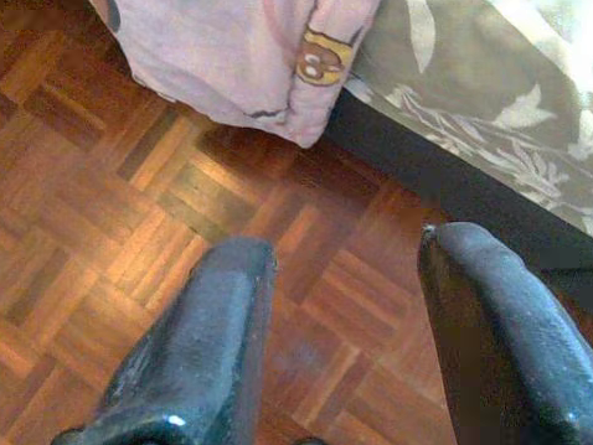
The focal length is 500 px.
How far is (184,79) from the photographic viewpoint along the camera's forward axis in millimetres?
521

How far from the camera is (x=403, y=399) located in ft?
2.309

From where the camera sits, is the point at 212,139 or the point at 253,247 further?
the point at 212,139

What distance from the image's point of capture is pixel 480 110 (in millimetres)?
360

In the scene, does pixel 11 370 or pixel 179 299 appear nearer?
pixel 179 299

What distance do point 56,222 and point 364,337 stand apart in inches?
19.08

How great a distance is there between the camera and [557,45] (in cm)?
29.4

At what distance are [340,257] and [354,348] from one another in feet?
0.440

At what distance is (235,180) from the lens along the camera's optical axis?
75.1 centimetres

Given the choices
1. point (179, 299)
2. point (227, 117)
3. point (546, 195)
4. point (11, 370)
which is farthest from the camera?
point (11, 370)

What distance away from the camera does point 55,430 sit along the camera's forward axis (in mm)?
719

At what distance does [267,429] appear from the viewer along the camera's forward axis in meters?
0.708

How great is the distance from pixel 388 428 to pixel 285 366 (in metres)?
0.170

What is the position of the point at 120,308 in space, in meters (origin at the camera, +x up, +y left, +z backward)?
(-0.124, 0.253, -0.733)

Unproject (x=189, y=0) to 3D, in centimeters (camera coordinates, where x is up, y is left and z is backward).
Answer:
(18.5, 8.9, -41.8)

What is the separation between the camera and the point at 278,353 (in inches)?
28.39

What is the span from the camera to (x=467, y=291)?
2.99 inches

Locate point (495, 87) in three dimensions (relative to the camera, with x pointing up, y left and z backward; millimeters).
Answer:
(93, -136, -334)

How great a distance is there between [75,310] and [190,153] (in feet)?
0.929

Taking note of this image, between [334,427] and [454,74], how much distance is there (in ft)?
1.751

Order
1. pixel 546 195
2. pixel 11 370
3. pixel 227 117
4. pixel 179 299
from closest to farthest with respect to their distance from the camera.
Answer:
1. pixel 179 299
2. pixel 546 195
3. pixel 227 117
4. pixel 11 370

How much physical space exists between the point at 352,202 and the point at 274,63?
33.6 cm

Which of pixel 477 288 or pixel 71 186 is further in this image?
pixel 71 186
